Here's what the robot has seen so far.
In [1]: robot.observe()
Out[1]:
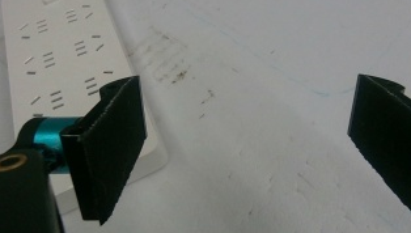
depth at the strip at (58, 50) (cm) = 23.3
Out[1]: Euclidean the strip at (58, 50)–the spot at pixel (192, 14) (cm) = 12.5
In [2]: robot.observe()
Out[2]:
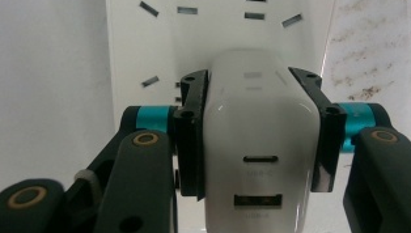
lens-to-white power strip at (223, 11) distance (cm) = 10.5
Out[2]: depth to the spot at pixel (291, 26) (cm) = 10.5
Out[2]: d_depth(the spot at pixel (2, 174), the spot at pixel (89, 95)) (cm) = 2.5
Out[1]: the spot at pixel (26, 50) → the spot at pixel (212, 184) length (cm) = 18.4
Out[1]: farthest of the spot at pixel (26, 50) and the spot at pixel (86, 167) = spot at pixel (26, 50)
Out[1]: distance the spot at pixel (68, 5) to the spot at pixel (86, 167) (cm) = 23.6
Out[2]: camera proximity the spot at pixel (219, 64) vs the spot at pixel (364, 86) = spot at pixel (219, 64)
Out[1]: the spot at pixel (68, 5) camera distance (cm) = 26.0
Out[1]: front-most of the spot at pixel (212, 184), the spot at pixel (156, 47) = spot at pixel (212, 184)
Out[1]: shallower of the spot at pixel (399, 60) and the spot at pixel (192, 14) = spot at pixel (399, 60)
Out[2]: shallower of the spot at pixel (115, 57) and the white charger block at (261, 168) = white charger block at (261, 168)
